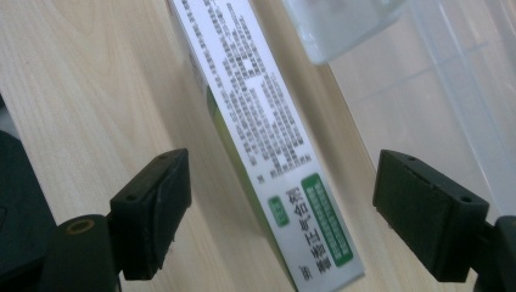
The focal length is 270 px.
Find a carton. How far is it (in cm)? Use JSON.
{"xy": [267, 140], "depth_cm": 9.4}
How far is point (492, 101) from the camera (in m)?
0.23
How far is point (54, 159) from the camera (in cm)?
17.1
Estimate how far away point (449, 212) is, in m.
0.07
